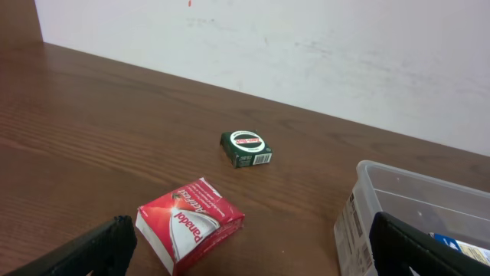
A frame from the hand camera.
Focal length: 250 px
<question>Checking alignment with the container at [442, 207]: does the arm go left or right?
A: left B: right</question>
<answer>B: right</answer>
<question>how far do the fingers have to go forward to get to the green box at [247, 149]
A: 38 centimeters B: 26 centimeters</question>
<answer>B: 26 centimeters</answer>
<question>Suppose you drive the end effector forward by 28 centimeters. Would you still come up short of the container at [442, 207]?
A: No B: Yes</question>
<answer>A: No</answer>
<question>What's the straight-line gap from fingertip to the red Panadol box at [189, 218]?
A: 7 centimeters B: 11 centimeters C: 16 centimeters D: 5 centimeters</question>
<answer>C: 16 centimeters</answer>
